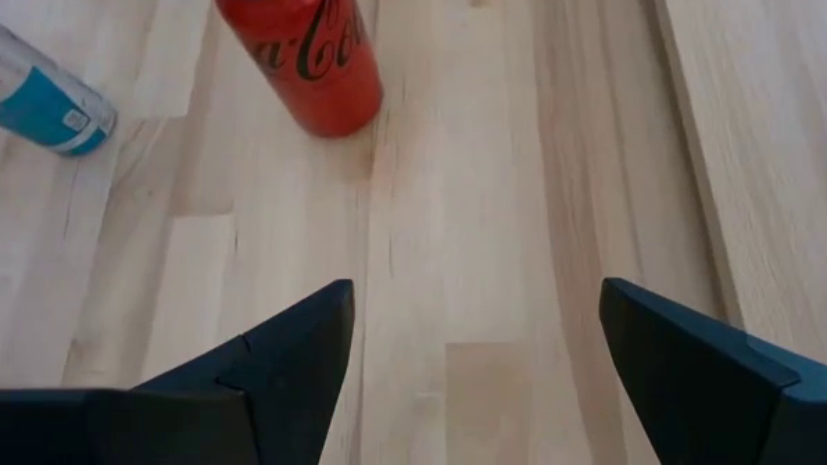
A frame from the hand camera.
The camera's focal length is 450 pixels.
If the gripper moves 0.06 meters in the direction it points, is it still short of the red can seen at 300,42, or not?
yes

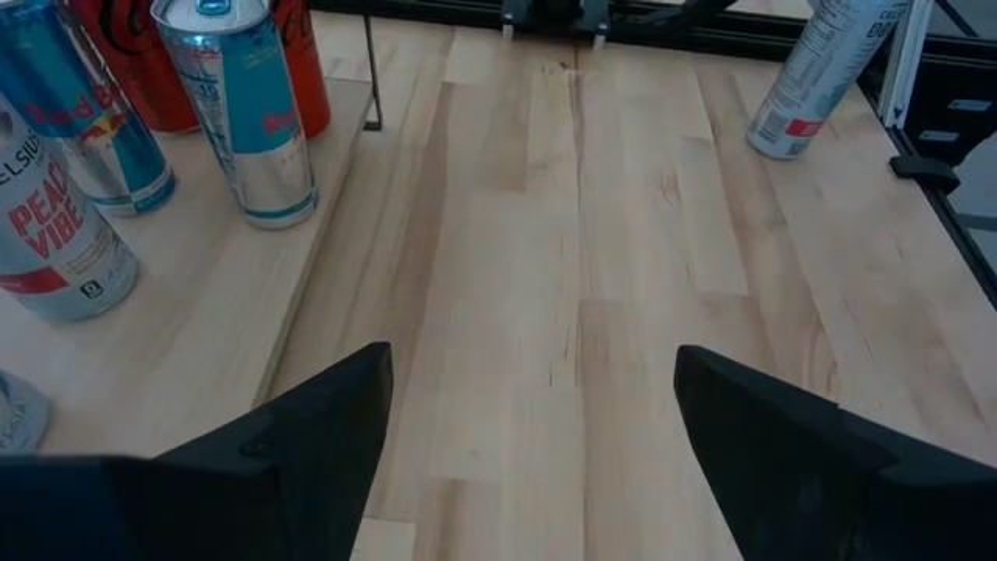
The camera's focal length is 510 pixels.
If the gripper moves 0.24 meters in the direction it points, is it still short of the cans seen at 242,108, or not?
no

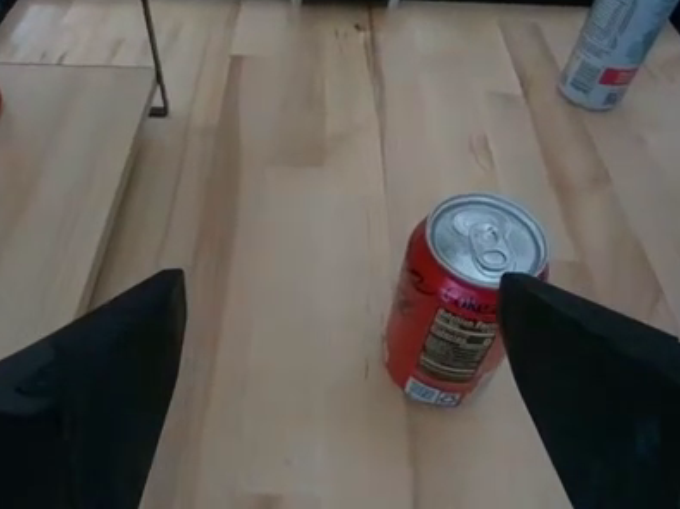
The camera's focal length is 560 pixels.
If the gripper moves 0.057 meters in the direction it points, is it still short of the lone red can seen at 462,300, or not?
yes

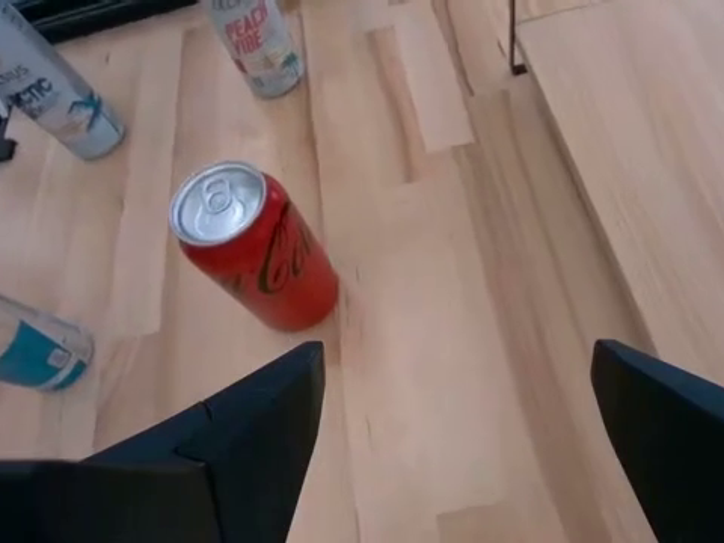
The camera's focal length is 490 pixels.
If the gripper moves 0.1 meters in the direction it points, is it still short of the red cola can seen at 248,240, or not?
yes

